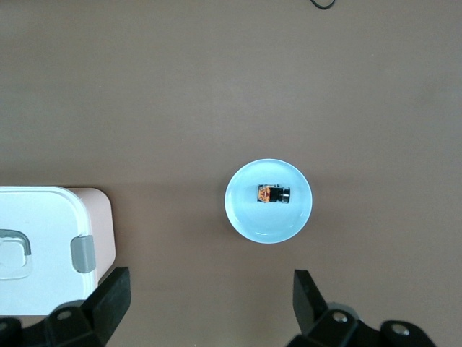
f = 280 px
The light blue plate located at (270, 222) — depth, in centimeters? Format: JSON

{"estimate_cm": 60.8}

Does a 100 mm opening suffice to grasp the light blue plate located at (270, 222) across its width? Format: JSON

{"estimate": false}

